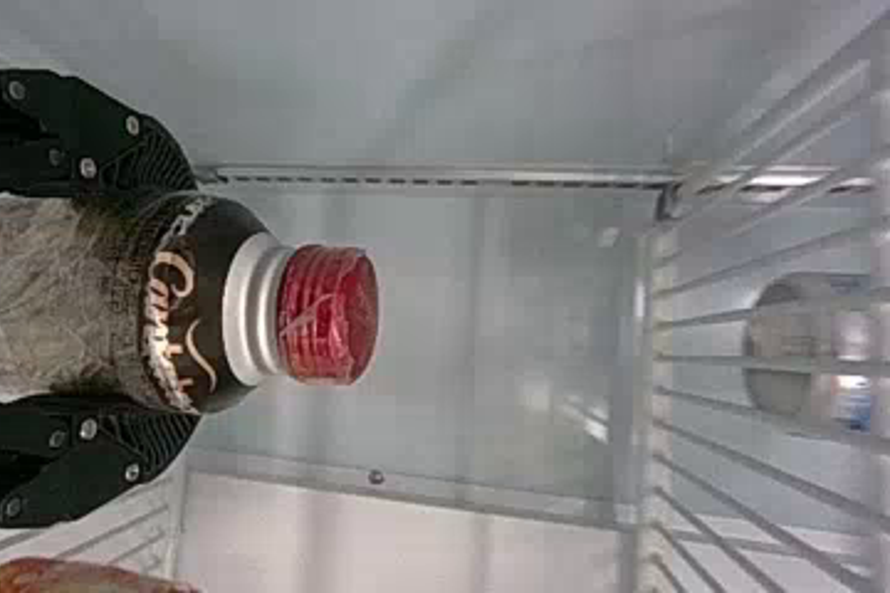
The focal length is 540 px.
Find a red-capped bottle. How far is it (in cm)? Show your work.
Pixel: (142, 297)
Endpoints: (152, 196), (152, 406)
Size in the image = 406 - 196 = 210 px
Real size ≈ 5.8 cm
Distance = focal length × real size / size in the image = 540 × 5.8 / 210 = 14.9 cm
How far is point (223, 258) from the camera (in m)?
0.146
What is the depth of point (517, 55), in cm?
18.2
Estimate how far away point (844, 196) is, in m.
0.267
